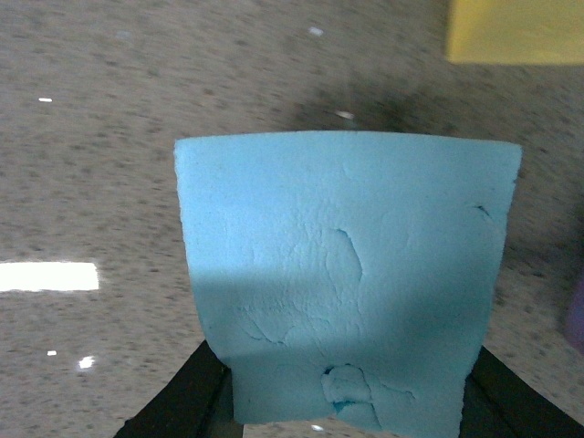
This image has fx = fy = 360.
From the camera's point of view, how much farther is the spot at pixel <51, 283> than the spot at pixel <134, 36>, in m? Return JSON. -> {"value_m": 0.025}
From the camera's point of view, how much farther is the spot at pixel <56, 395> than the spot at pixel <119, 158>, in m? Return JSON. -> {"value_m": 0.027}
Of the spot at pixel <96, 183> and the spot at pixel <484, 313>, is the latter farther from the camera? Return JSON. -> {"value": false}
